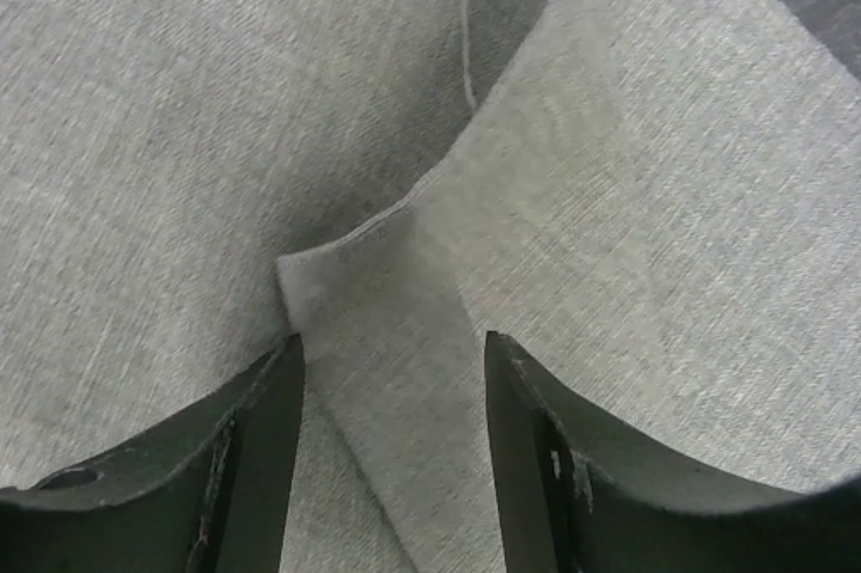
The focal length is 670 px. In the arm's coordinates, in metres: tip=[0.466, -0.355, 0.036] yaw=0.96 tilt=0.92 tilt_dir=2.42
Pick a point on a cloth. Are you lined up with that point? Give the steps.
Cloth: pixel (138, 81)
Spot straight below the gripper: (384, 347)
Gap right in the image ≈ -0.058 m
Gap up in the image ≈ 0.064 m
Image right, in the arm's axes = (cos(yaw), sin(yaw)) = (cos(0.96), sin(0.96)) = (0.574, 0.819)
Image up, in the arm's axes = (-sin(yaw), cos(yaw)) = (-0.819, 0.574)
Move = gap right × image right + gap up × image up = -0.058 × (0.574, 0.819) + 0.064 × (-0.819, 0.574) = (-0.086, -0.011) m
New position = tip + move = (0.466, -0.355) + (-0.086, -0.011) = (0.380, -0.366) m
Length of the move = √((-0.086)² + (-0.011)²) = 0.087 m
Lined up (within 0.02 m)? 0.087 ≥ 0.02, so no
